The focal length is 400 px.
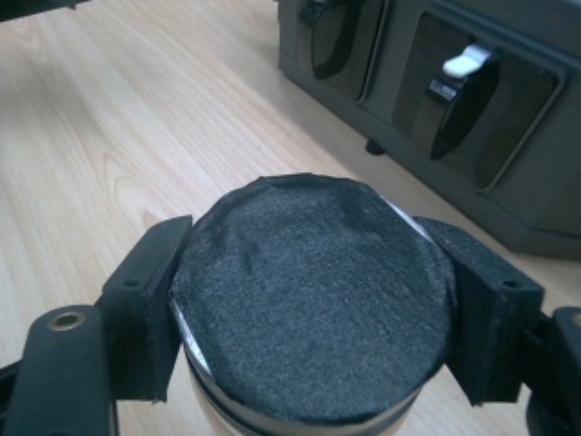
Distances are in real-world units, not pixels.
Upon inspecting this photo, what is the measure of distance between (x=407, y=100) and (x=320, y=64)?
0.261 feet

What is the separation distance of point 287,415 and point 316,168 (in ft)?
0.958

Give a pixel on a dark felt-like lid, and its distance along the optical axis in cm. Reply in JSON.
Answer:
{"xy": [315, 287], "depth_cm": 7.8}

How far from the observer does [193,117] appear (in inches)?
15.36

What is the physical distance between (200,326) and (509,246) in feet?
0.906

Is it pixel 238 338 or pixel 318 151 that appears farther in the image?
pixel 318 151

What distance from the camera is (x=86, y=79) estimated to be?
43.3 centimetres

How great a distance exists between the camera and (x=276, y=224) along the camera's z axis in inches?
3.46

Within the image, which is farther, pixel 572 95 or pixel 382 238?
pixel 572 95

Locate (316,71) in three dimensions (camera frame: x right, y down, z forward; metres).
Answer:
(0.022, -0.122, 0.332)

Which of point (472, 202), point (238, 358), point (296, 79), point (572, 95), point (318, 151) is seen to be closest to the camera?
point (238, 358)

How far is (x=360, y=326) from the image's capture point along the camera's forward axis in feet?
0.240

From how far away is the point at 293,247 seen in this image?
0.084 m

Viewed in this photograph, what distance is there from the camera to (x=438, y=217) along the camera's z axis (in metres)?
0.310

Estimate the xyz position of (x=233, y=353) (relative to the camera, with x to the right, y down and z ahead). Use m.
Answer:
(-0.010, 0.024, 0.069)

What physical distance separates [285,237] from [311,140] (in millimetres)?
292

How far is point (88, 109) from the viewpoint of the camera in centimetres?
39.5

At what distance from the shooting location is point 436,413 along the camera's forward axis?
0.716ft
